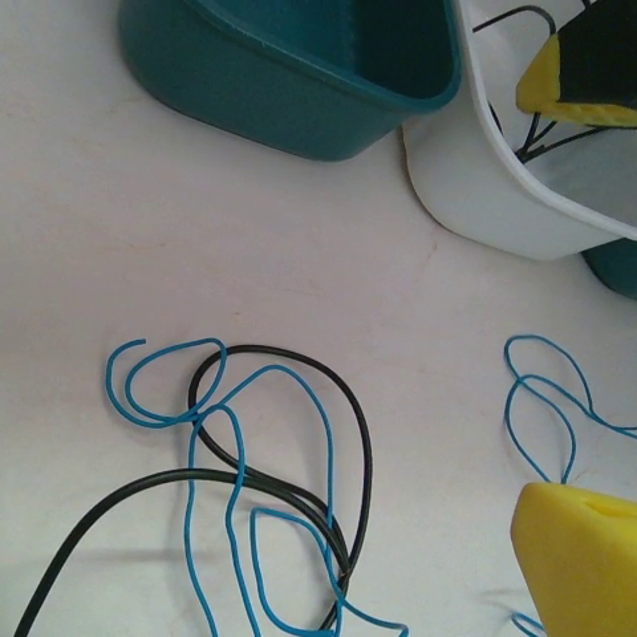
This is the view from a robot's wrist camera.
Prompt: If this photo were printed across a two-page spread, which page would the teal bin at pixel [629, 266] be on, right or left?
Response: right

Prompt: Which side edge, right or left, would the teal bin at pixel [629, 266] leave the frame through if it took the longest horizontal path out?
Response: left

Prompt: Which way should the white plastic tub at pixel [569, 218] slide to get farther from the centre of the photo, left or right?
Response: right

